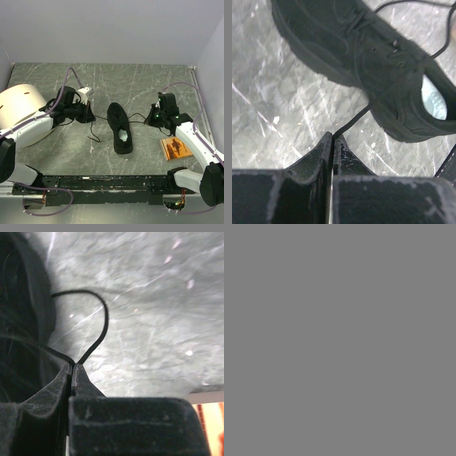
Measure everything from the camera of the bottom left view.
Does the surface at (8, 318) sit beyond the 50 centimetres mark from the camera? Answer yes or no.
no
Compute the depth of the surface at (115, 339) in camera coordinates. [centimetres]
Depth: 23.8 centimetres.
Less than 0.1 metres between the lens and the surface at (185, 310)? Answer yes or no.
no
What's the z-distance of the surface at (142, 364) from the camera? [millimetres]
That's 238 millimetres.
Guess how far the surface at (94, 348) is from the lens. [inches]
About 9.7 inches from the camera.
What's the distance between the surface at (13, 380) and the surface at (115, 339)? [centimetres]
Roughly 11.6 centimetres.
